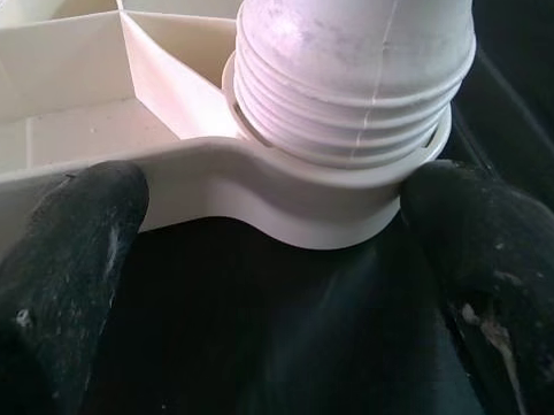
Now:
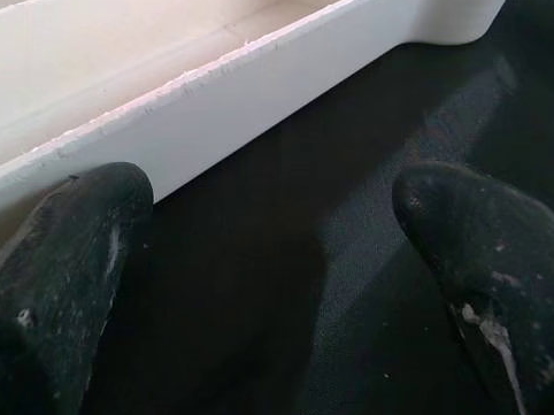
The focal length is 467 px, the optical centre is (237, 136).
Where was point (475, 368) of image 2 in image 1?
on the gripper
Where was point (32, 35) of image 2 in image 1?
out of view
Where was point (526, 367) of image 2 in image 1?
on the gripper
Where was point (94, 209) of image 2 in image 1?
on the gripper
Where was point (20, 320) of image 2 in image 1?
on the gripper
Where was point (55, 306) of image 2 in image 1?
on the gripper
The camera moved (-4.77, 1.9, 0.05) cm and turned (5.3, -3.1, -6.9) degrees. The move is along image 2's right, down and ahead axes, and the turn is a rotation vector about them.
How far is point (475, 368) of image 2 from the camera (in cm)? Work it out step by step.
Same point in image 1: it moves with the camera, so can't triangulate
Estimated depth ≈ 7.1 cm
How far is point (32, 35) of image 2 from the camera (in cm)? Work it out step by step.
Same point in image 1: out of view, so can't triangulate
Estimated depth ≈ 12.4 cm
